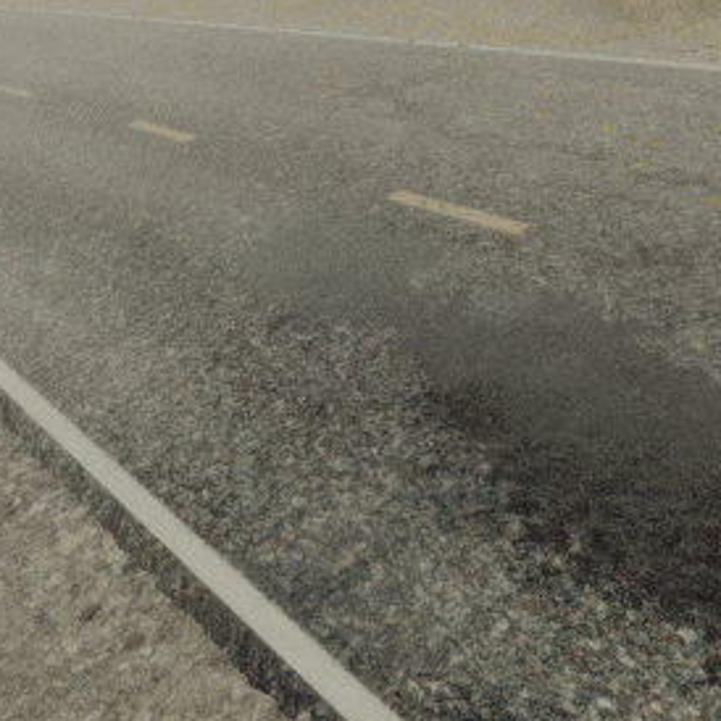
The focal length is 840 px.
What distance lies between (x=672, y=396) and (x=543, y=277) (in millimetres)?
1547

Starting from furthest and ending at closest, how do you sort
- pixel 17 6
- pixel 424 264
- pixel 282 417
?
pixel 17 6 > pixel 424 264 > pixel 282 417

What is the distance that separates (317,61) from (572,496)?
29.2 feet

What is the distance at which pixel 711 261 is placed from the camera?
5.93m

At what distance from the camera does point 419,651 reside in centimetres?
397

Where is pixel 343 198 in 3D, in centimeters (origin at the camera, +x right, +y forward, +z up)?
(-19, 793, 149)

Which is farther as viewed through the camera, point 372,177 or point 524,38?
point 524,38

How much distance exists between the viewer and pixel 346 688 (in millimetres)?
3906

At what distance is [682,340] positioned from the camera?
17.5 ft

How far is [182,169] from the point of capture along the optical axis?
9.40 meters

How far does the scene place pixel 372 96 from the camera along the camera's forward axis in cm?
1011

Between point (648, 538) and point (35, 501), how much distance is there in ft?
12.9

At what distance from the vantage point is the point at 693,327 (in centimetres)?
540

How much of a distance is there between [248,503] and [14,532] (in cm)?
173

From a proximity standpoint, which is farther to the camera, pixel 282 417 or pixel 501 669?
pixel 282 417

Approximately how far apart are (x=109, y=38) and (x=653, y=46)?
10237 millimetres

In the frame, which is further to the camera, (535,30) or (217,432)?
(535,30)

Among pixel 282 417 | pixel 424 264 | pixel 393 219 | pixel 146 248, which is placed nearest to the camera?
pixel 282 417

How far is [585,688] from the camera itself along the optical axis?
3660mm

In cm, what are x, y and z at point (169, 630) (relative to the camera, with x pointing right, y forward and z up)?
(-106, 452, -149)

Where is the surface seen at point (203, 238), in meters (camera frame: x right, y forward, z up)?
(-1.50, 7.90, 1.14)

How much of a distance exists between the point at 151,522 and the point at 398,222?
3518 mm

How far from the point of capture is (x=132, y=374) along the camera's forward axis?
636 centimetres
